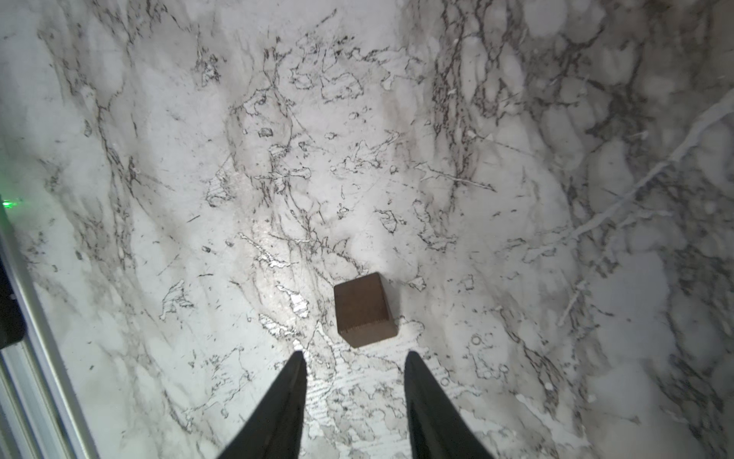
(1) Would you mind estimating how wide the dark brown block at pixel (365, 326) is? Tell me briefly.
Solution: Close to 3.0 centimetres.
